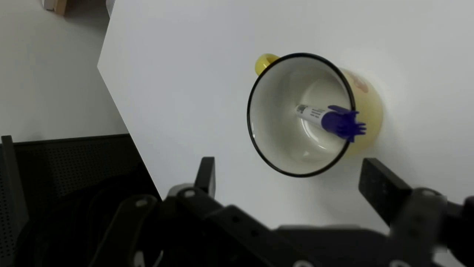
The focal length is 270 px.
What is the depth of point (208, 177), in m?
0.131
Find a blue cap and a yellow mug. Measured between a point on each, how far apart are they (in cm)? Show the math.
Blue cap: at (339, 123), depth ≈ 18.5 cm
Yellow mug: at (300, 79), depth ≈ 25.9 cm
Offset in the image plane ≈ 4.7 cm
Depth offset = 25.9 − 18.5 = 7.4 cm
Distance = √(offset in the image plane² + depth offset²) = √(4.7² + 7.4²) = 8.8 cm
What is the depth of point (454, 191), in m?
0.219
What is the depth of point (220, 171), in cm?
41.0
